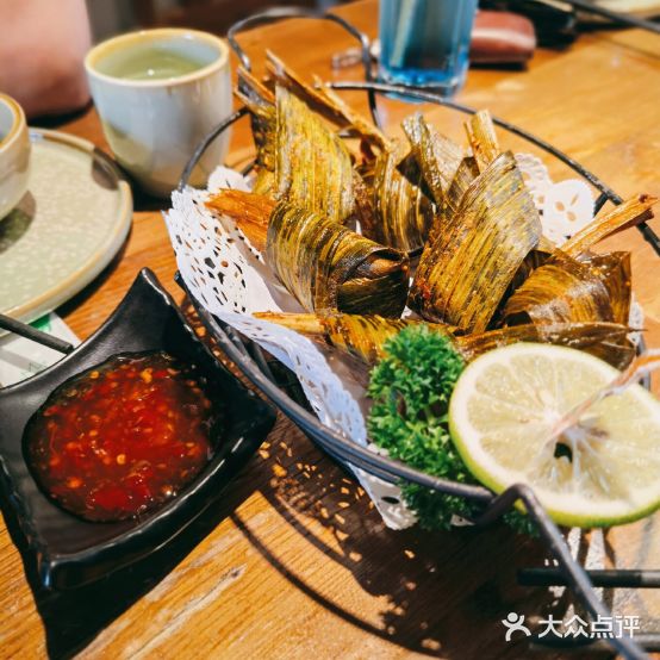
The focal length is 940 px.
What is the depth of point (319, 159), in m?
0.380
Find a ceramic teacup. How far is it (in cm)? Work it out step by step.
Location: (161, 101)
Endpoints: (153, 30), (170, 191)
Size in the image = sqrt((170 - 153)^2 + (191 - 30)^2) = 162 px
Actual size: about 7.4 cm
Depth = focal length * actual size / size in the image = 940 * 7.4 / 162 = 42.9 cm
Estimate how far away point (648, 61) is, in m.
0.589
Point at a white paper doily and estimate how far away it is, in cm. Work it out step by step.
Location: (260, 290)
Endpoints: (206, 307), (639, 307)
Size in the image = 639 - 206 = 433 px
Actual size: about 15.6 cm
Depth = focal length * actual size / size in the image = 940 * 15.6 / 433 = 33.9 cm
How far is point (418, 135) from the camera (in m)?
0.377
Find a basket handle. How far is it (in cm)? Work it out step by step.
Location: (298, 13)
Endpoints: (232, 25), (368, 38)
Size in the image = sqrt((368 - 232)^2 + (38 - 25)^2) = 137 px
Actual size: about 7.0 cm
Depth = focal length * actual size / size in the image = 940 * 7.0 / 137 = 48.0 cm
